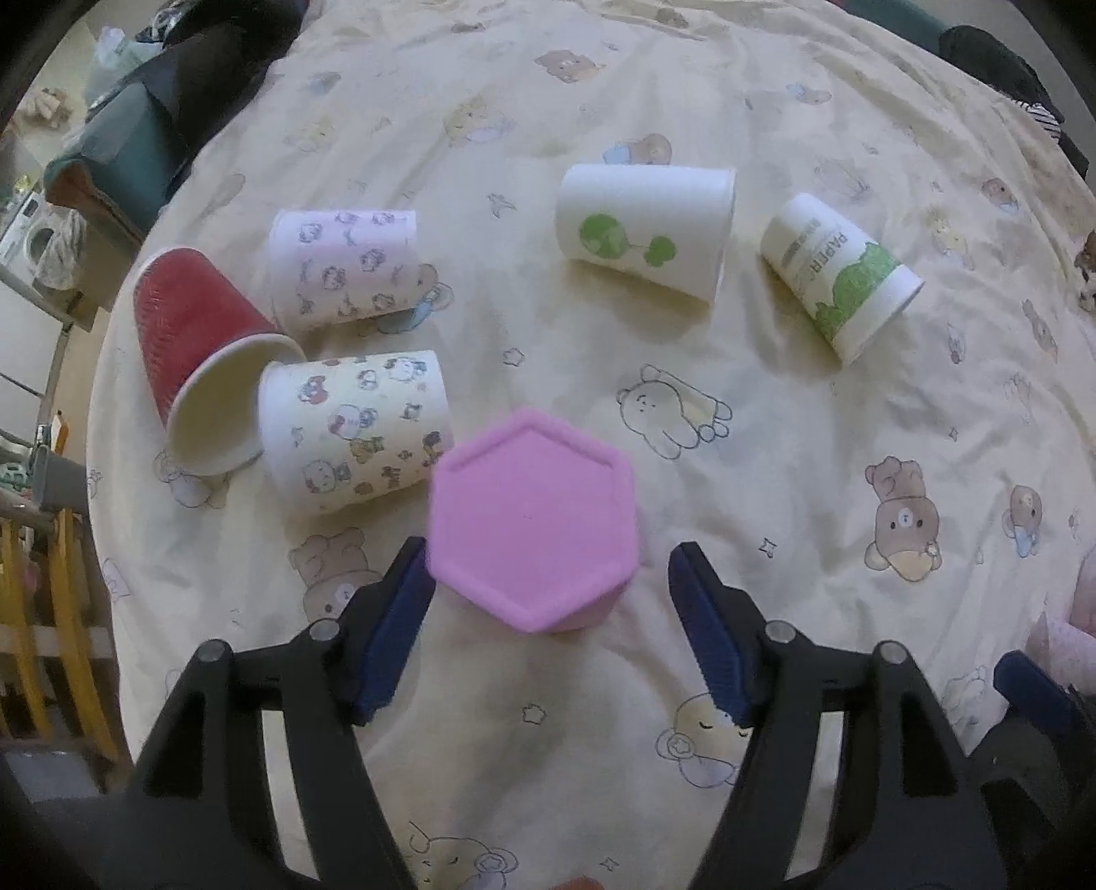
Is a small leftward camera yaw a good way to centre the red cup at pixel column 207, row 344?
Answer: Yes.
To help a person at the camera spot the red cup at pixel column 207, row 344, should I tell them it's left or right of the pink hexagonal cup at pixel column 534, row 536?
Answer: Left.
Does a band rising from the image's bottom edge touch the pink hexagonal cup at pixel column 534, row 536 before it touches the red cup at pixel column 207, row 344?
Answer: Yes.
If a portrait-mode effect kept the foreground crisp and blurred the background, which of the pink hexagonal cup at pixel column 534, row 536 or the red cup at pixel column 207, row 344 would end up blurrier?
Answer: The red cup.
